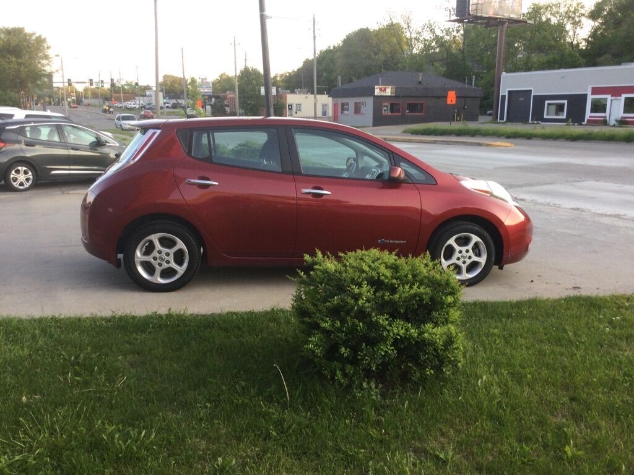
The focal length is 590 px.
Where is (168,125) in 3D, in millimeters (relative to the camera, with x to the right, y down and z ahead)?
(-1455, -1097, 5836)

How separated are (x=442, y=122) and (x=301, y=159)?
54268 millimetres

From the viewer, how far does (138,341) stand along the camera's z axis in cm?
420

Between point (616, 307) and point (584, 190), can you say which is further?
point (584, 190)

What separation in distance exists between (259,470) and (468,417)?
1162 millimetres

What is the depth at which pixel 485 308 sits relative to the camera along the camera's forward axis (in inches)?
195

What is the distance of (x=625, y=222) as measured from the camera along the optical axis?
9.30m

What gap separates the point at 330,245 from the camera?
570cm

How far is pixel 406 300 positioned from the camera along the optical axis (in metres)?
3.31

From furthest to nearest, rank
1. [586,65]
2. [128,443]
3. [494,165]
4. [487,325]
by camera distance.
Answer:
[586,65] → [494,165] → [487,325] → [128,443]

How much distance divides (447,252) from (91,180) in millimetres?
11322

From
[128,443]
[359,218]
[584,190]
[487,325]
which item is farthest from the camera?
[584,190]

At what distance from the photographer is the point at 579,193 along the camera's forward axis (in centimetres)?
1246

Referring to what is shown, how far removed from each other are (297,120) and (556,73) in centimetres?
5151

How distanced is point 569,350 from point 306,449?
2.07 meters

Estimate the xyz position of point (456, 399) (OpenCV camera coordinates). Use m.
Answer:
(0.78, 0.91, 3.32)

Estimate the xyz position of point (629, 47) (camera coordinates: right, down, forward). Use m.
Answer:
(36.68, -22.31, 69.69)

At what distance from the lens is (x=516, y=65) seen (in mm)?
77125

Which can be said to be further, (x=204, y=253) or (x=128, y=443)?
(x=204, y=253)

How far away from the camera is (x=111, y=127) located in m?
55.0

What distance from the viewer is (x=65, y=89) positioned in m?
54.4

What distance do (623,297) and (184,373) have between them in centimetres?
385

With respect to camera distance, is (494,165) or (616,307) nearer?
(616,307)
